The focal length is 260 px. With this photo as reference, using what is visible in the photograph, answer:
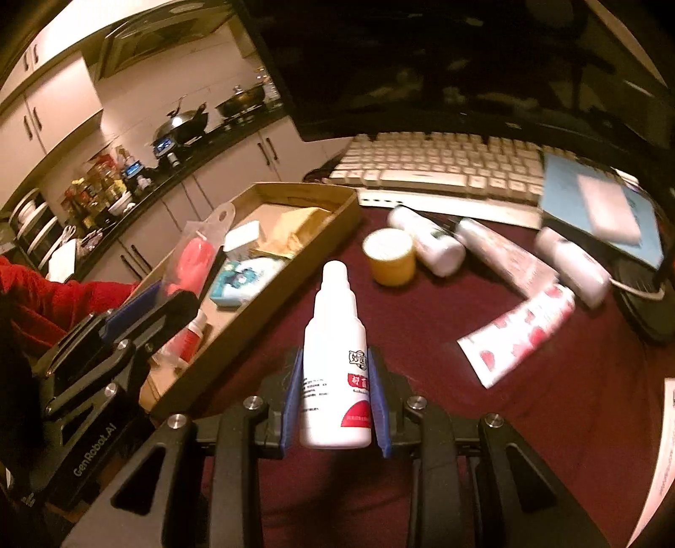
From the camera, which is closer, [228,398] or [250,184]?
[228,398]

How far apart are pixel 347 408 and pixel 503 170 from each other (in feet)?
0.992

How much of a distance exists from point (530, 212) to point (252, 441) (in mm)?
307

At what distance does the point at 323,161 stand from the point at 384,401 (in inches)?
60.93

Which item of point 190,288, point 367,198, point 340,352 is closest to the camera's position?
point 340,352

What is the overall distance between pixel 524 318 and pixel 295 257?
19.0 centimetres

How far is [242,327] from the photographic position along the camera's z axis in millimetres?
203

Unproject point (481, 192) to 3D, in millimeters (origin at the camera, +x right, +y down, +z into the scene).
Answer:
(160, -102, 241)

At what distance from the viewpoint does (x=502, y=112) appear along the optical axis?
0.231m

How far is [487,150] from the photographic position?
263 mm

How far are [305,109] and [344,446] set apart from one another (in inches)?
18.19

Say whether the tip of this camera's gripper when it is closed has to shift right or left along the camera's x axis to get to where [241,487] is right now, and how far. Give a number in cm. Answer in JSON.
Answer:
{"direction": "left", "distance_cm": 2.3}

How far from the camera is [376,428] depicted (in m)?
0.077

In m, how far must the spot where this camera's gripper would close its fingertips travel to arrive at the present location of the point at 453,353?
0.088

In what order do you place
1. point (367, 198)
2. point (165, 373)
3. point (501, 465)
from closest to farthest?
point (501, 465) → point (165, 373) → point (367, 198)

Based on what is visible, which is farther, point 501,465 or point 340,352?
point 340,352

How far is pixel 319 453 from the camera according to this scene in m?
0.142

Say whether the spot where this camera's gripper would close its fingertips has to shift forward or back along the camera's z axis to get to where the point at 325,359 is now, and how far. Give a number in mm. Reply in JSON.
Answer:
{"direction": "back", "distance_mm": 24}

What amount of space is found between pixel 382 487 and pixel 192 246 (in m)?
0.181

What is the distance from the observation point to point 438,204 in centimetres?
26.7

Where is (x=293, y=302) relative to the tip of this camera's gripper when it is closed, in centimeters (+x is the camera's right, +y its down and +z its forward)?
(-3.9, -2.1, 10.9)

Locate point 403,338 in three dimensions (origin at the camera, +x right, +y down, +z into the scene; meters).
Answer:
(0.050, 0.038, 0.183)

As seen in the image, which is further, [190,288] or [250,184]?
[250,184]

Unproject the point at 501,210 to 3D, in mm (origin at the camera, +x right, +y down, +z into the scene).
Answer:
(180, -81, 231)

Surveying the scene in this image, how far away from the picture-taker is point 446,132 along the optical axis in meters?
0.303

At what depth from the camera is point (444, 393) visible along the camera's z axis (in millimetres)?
146

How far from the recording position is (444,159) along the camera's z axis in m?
0.280
